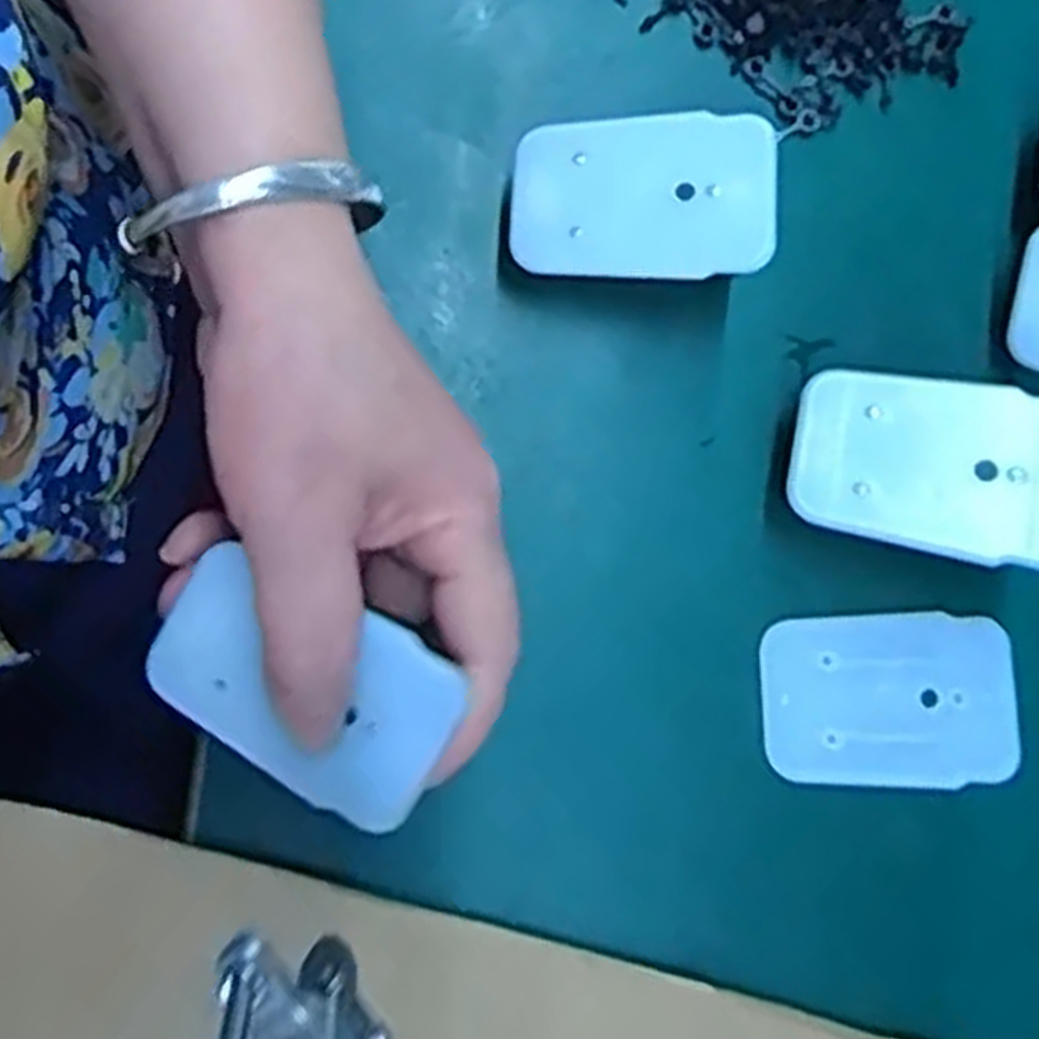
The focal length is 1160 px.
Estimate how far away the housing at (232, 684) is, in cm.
27.0
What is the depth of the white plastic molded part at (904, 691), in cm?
32.0
